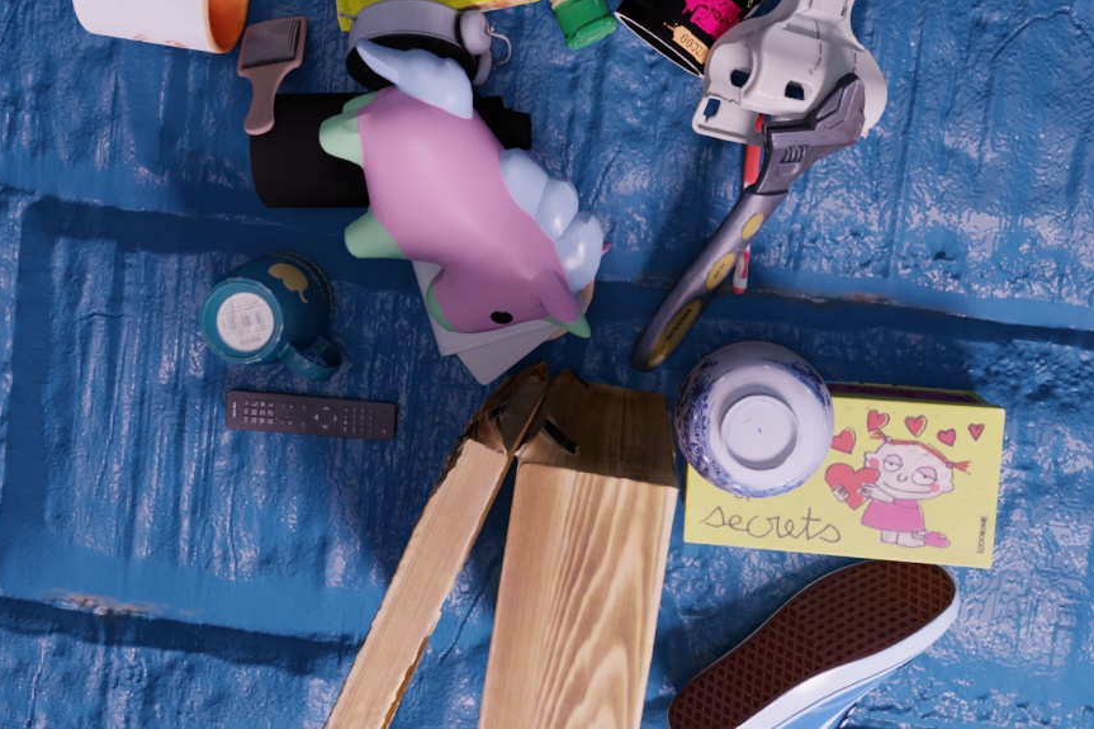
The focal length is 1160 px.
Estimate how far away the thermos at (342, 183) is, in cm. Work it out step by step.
Edge pixels: (249, 146), (530, 146)
Physical span parallel to the image plane ≈ 20.9 cm
Apparent span = 530 − 249 = 281 px
Depth = focal length × physical span / apparent span = 1160 × 20.9 / 281 = 86.3 cm
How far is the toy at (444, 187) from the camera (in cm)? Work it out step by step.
Edge pixels: (365, 94), (587, 336)
Physical span parallel to the image plane ≈ 21.9 cm
Apparent span = √((587 − 365)² + (336 − 94)²) = 328 px
Depth = focal length × physical span / apparent span = 1160 × 21.9 / 328 = 77.5 cm
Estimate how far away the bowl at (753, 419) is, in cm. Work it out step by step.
Edge pixels: (672, 420), (834, 420)
Physical span parallel to the image plane ≈ 11.2 cm
Apparent span = 834 − 672 = 162 px
Depth = focal length × physical span / apparent span = 1160 × 11.2 / 162 = 80.2 cm
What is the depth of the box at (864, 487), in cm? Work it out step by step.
Edge pixels: (686, 465), (999, 492)
Physical span parallel to the image plane ≈ 23.2 cm
Apparent span = √((999 − 686)² + (492 − 465)²) = 314 px
Depth = focal length × physical span / apparent span = 1160 × 23.2 / 314 = 85.7 cm
